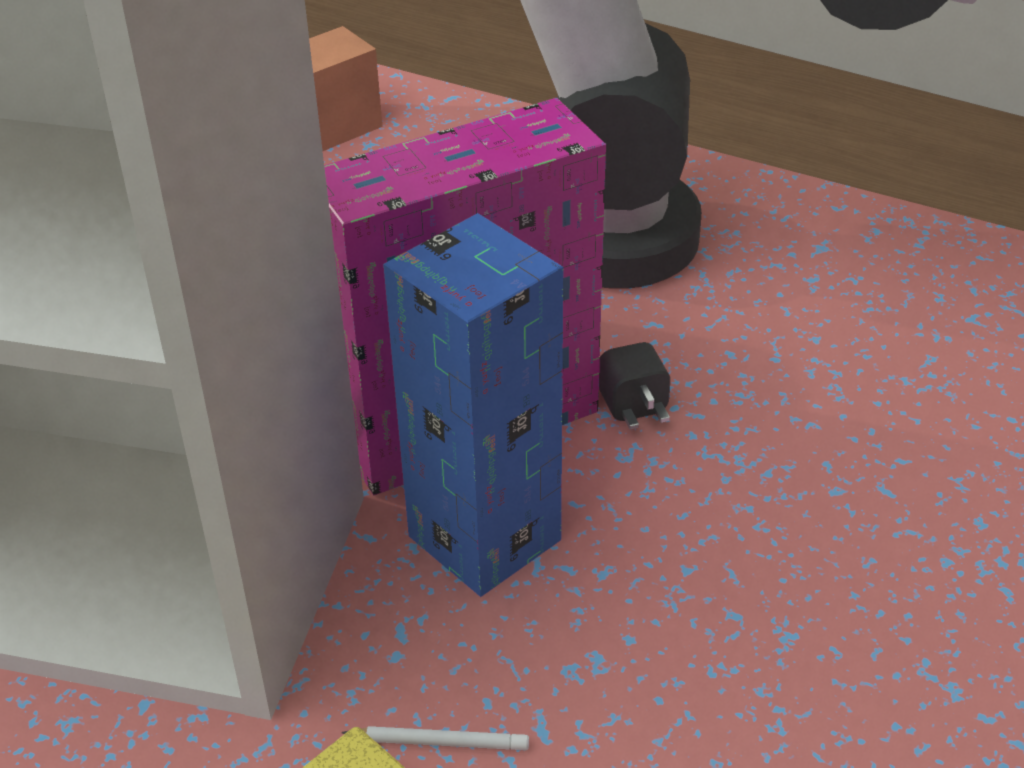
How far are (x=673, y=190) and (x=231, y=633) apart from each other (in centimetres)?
53.9

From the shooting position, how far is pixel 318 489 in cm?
86.9

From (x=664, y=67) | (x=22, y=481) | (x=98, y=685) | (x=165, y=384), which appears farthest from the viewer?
(x=664, y=67)

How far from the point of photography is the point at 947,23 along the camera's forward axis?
296.0cm

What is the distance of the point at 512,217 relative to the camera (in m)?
0.882

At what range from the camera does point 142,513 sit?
94.1cm

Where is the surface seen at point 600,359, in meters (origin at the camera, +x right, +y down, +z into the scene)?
(0.060, -0.017, 1.016)

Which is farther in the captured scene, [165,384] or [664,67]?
[664,67]

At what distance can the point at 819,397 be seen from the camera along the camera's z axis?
1034mm

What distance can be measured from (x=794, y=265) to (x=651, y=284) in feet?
0.371

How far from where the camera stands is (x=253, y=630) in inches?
31.11

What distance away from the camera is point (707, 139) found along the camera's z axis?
295.1cm

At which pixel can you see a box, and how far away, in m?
[479, 398], 0.801 m

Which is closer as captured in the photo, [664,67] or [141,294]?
[141,294]

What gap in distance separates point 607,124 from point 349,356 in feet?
0.881

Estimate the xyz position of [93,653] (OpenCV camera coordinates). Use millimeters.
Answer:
(-240, 155, 859)

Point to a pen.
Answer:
(447, 738)

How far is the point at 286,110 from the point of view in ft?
2.398

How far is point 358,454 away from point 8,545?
0.727ft
